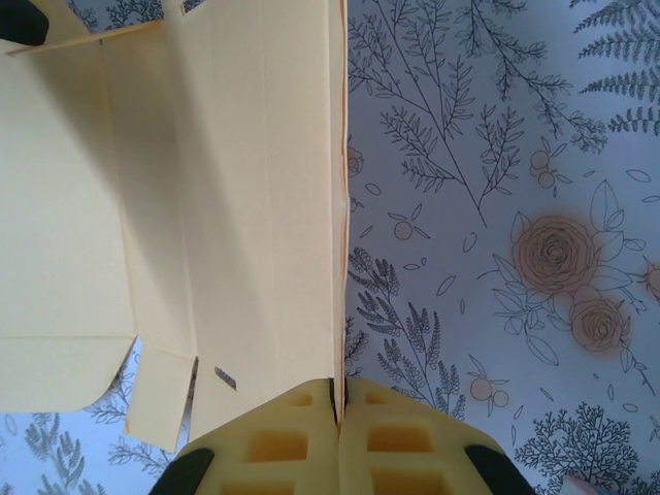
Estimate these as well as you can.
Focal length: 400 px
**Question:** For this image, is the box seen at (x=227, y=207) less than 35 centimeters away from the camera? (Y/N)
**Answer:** Y

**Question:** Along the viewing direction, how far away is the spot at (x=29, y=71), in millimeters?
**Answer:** Roughly 190 millimeters

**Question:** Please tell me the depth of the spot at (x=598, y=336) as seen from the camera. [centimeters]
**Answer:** Roughly 20.2 centimeters

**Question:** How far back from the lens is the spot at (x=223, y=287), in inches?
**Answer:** Roughly 6.3 inches

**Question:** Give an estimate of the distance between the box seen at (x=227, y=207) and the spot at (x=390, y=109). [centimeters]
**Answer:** Roughly 10.2 centimeters

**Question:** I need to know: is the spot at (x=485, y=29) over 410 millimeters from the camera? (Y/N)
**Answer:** N

